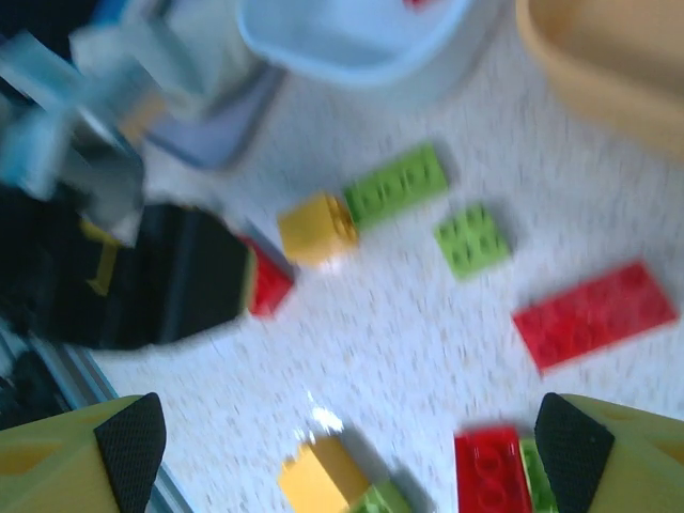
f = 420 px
From the viewpoint of this photo, the yellow brick at (314, 227) is 26.0 centimetres away.
Depth-wise, of the flat red brick at (594, 315) and the green brick at (398, 184), the nearer is the flat red brick.
The distance between the camera and pixel (197, 413) comes out to 32.0 centimetres.
Going straight from the yellow brick at (314, 227) to the flat red brick at (594, 315) covers 15.7 centimetres.
By my estimate, pixel (592, 467) is 7.4 centimetres from the camera.
In this image, the depth of pixel (658, 142) is roughly 18.9 centimetres.
